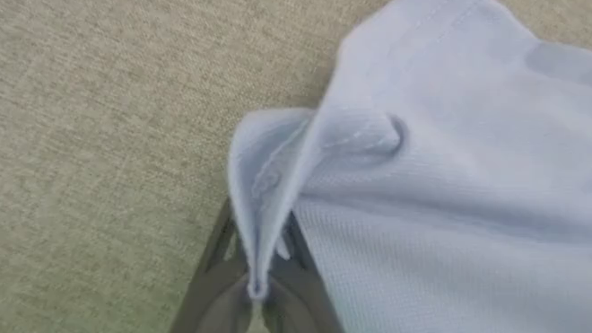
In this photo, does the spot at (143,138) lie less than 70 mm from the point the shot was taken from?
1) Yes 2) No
2)
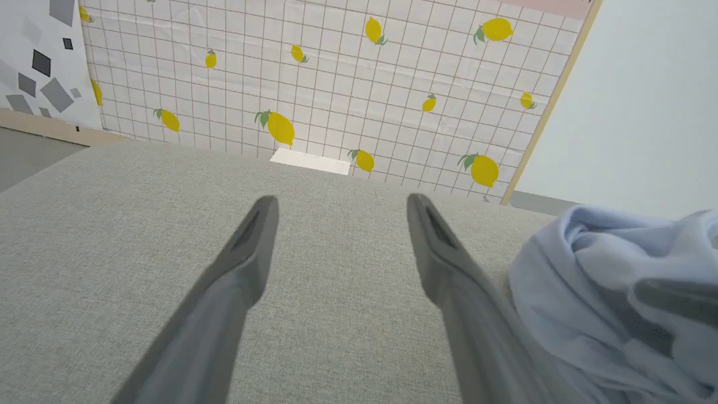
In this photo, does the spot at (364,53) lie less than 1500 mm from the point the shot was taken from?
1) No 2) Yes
2)
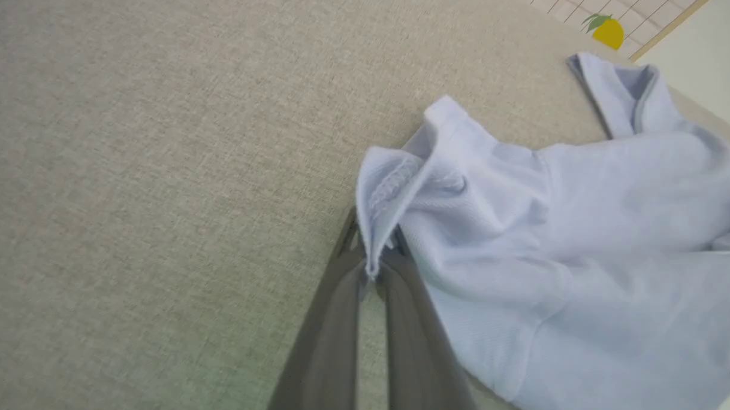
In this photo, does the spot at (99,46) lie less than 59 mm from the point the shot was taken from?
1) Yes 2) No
2)
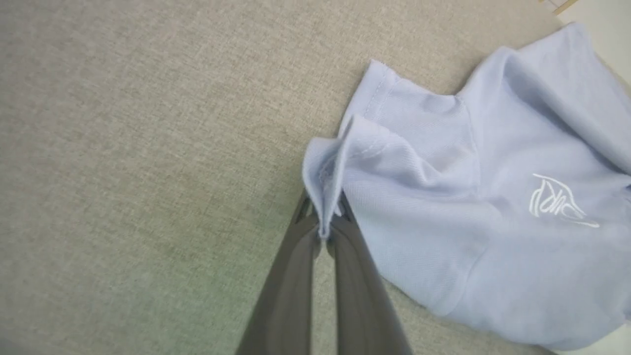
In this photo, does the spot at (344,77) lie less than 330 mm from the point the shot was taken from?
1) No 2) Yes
2)
